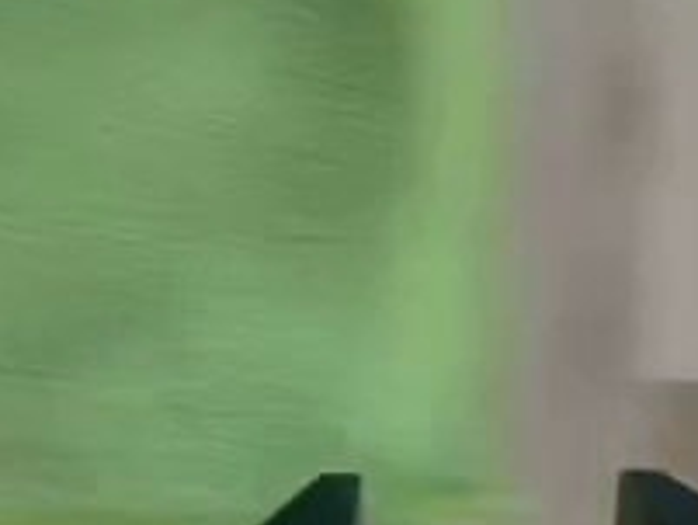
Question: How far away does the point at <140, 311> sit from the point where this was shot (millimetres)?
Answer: 154 millimetres.

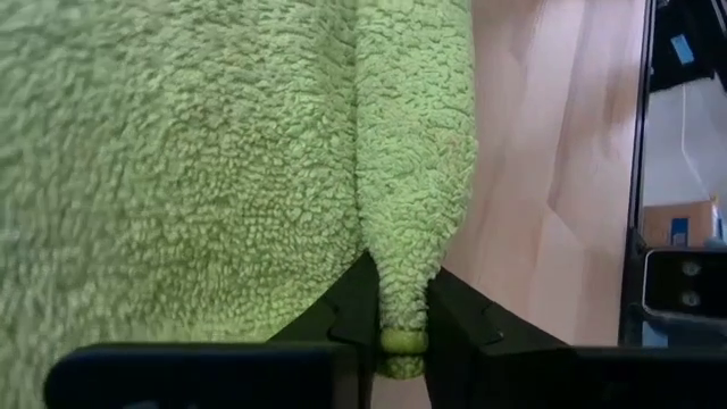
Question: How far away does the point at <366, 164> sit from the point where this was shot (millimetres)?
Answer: 98 millimetres.

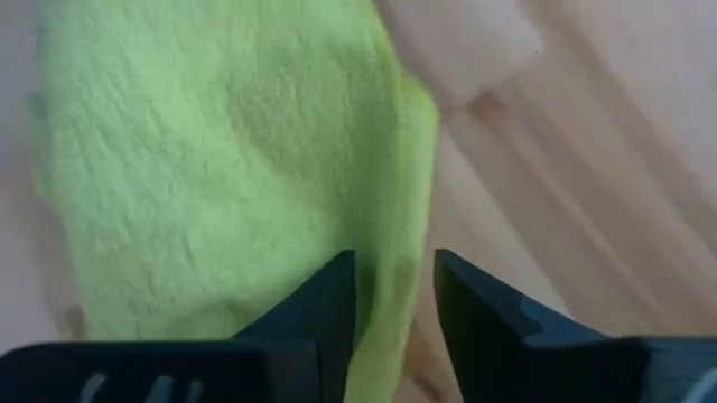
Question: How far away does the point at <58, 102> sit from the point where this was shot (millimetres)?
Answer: 122 millimetres.

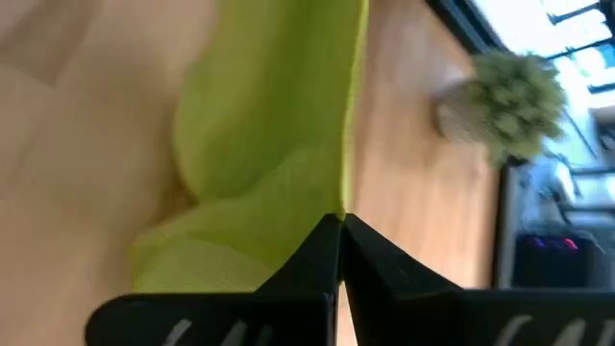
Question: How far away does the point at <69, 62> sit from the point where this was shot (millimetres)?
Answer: 197 millimetres.

